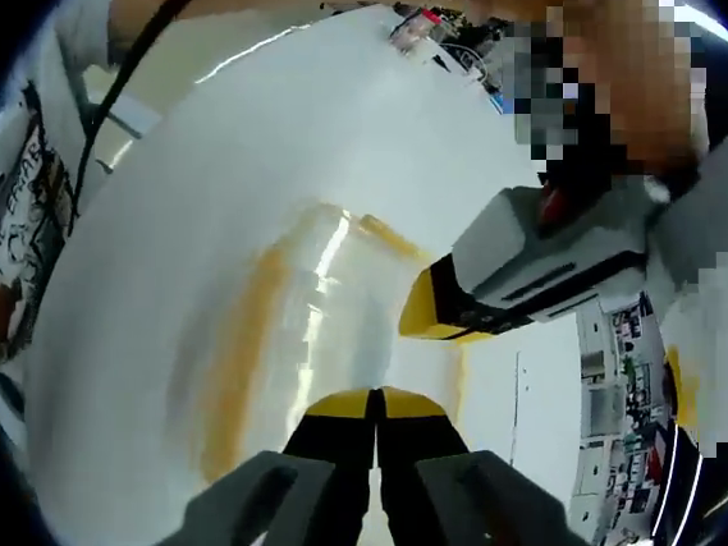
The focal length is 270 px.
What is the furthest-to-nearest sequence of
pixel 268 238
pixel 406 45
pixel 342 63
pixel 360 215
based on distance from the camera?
pixel 406 45
pixel 342 63
pixel 360 215
pixel 268 238

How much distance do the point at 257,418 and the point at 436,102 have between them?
71.6cm

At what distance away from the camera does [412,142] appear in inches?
15.51

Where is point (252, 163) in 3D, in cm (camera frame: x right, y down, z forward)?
(-10.0, -9.8, 21.2)

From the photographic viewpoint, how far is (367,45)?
48.1cm

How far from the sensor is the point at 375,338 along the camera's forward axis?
22.9cm

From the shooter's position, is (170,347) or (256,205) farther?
(256,205)

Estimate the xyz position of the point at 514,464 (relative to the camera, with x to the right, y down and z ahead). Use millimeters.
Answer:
(232, 303, 292)

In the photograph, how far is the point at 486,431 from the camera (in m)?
0.277

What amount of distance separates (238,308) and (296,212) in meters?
0.097

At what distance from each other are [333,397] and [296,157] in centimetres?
22.4

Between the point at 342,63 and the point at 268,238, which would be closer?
the point at 268,238

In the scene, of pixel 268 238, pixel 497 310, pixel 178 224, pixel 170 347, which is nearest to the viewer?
pixel 497 310

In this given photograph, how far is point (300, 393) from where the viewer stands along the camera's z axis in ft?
0.574

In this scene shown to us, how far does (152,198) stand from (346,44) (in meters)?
0.522

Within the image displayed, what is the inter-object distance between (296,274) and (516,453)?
41.7cm

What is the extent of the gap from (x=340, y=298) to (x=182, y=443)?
168 millimetres

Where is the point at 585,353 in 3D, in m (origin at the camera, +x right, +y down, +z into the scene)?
(1.793, 0.665, 1.573)

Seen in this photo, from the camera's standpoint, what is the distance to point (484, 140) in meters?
0.696

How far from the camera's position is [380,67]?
0.459 m

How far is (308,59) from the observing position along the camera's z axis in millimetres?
319

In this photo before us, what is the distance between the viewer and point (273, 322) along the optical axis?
0.597ft

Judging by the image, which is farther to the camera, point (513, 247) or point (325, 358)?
point (325, 358)
